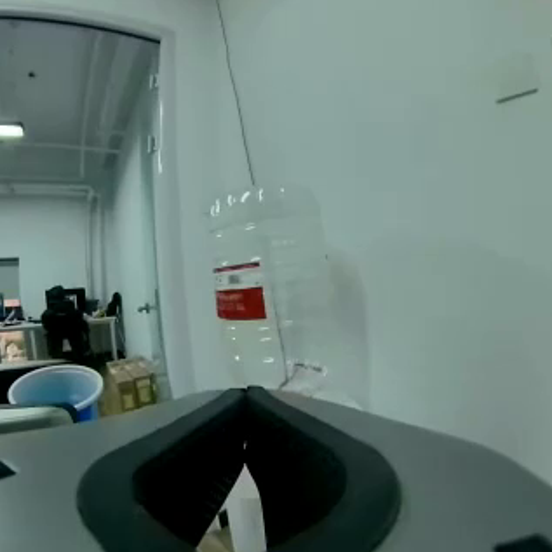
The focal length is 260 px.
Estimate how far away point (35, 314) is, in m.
3.44
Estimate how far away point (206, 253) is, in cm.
104.2
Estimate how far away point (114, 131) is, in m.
3.20
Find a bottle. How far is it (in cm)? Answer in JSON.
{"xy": [262, 288], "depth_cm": 44.5}
